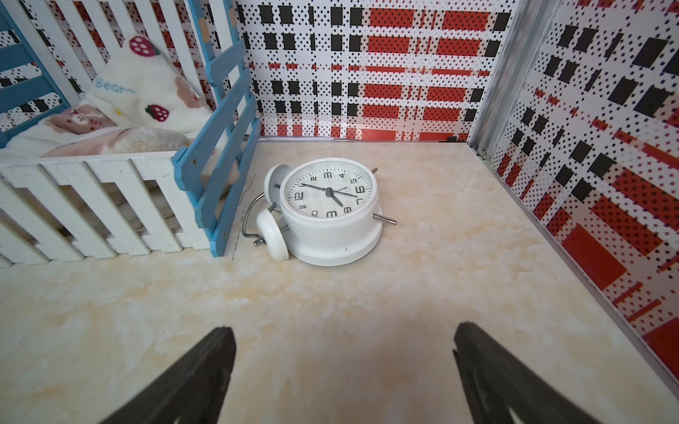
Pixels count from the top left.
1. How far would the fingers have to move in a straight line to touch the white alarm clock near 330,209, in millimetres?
144 mm
